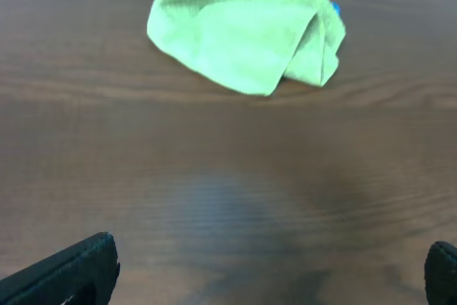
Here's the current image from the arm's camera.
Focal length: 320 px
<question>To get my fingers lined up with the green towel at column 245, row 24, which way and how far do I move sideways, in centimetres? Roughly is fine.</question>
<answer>Should be 3 centimetres left.</answer>
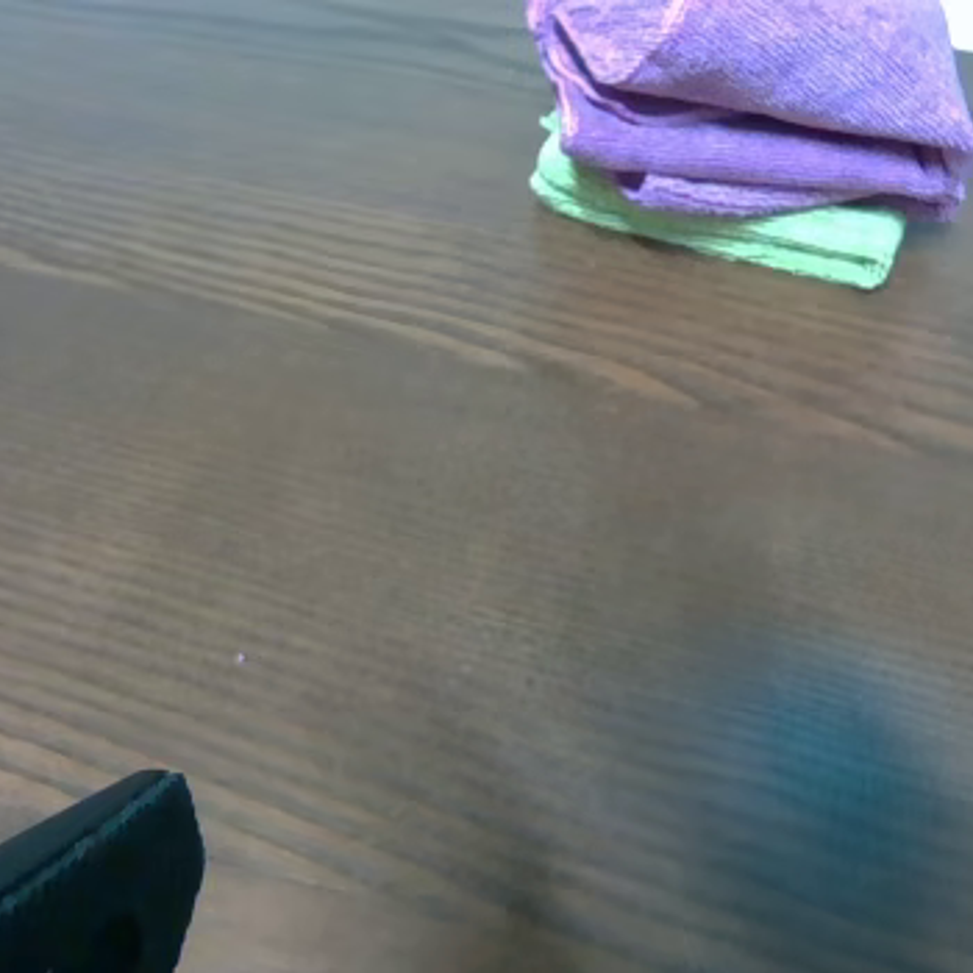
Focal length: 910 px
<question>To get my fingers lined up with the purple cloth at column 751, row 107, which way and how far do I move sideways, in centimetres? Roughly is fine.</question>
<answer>Should be 5 centimetres right.</answer>
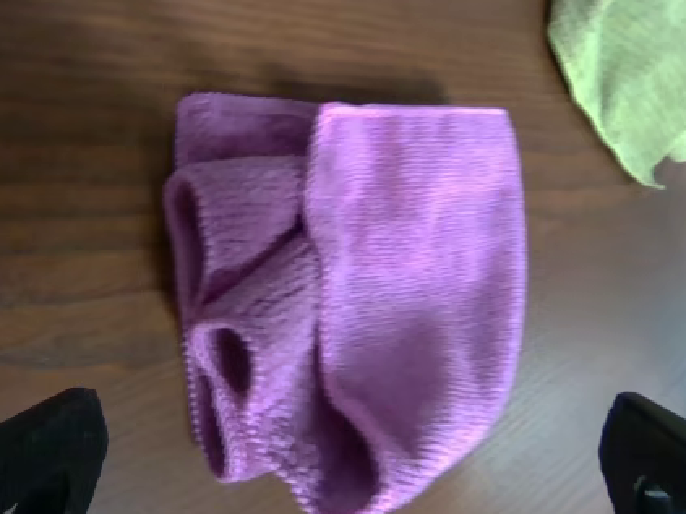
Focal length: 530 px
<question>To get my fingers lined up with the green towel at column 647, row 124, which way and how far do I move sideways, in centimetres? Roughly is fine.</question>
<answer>Should be 24 centimetres right.</answer>
